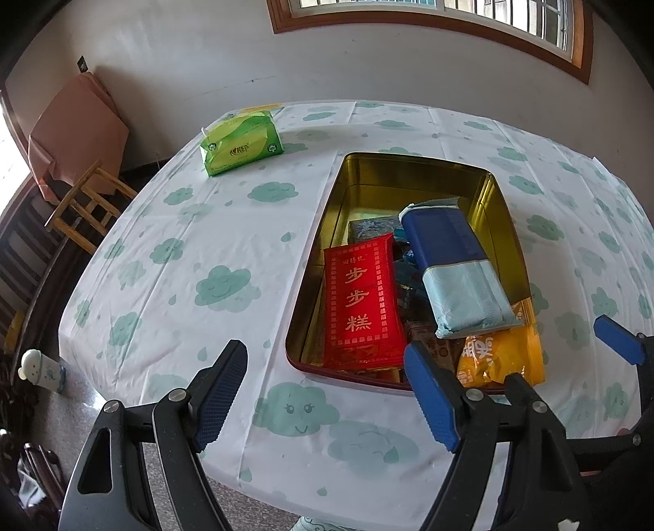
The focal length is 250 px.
The segment joining the glossy red wrapper located at 362,298 and the shiny gold metal tin located at 501,213 has a length of 17.6 centimetres.
Taking depth into account, the surface at 128,363 and the smooth cloud-print tablecloth located at 213,245 are 18.0 centimetres apart.
Seen from the camera, of the glossy red wrapper located at 362,298 and the shiny gold metal tin located at 501,213 the further one is the shiny gold metal tin.
The camera sees the smooth cloud-print tablecloth located at 213,245 at a depth of 28.5 centimetres.
Along the camera's viewing axis, the surface at 128,363 is 21.1 centimetres out.
Measured from the camera, the farther of the surface at 296,385 and the surface at 367,137 is the surface at 367,137.
Taking depth into account, the surface at 286,63 and the surface at 220,91 are 45.4 centimetres apart.
Relative to the camera, the surface at 286,63 sits at a depth of 90.5 centimetres.
